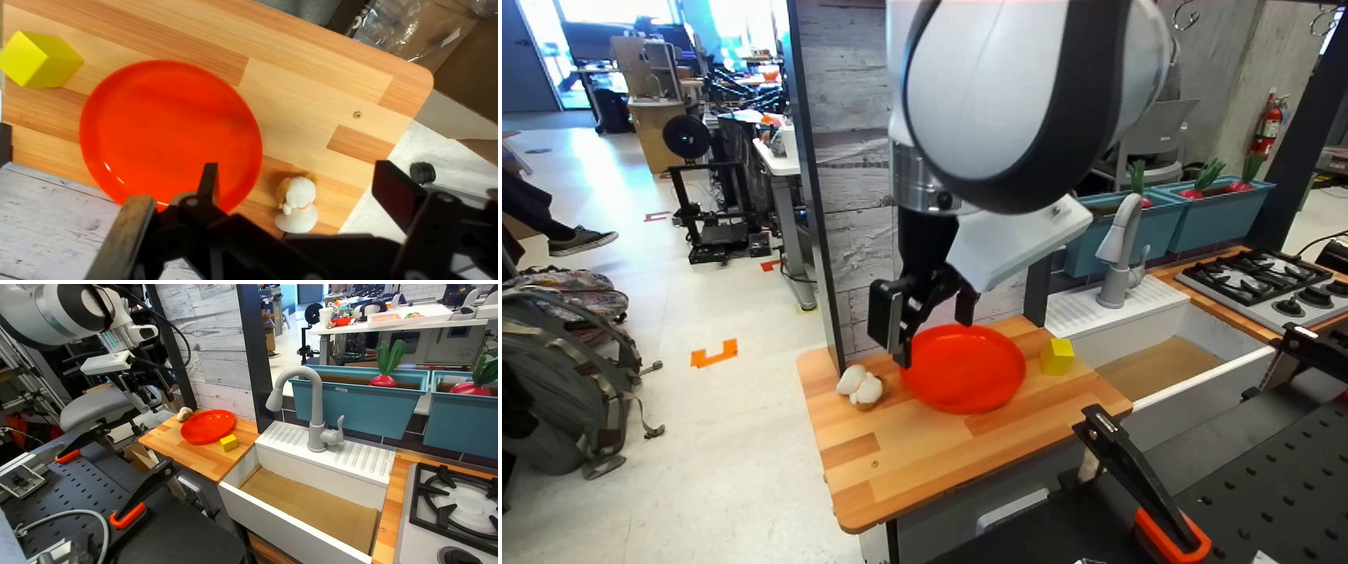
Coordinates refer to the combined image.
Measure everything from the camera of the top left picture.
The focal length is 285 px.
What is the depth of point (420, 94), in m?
0.282
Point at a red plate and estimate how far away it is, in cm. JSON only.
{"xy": [171, 133], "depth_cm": 30.7}
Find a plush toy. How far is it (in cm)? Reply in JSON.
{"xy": [299, 202], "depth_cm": 30.7}
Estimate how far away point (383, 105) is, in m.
0.287
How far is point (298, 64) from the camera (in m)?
0.272
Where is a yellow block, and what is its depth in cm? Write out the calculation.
Pixel: (40, 60)
Opposite edges: (17, 84), (58, 37)
Size in pixels = √((58 − 17)² + (84 − 37)²) = 62 px
True size ≈ 5.4 cm
Depth = focal length × true size / size in pixels = 285 × 5.4 / 62 = 24.8 cm
